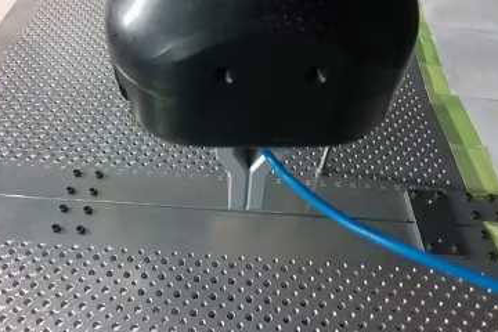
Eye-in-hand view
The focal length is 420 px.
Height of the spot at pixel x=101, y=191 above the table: 0.0 cm
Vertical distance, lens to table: 43.9 cm
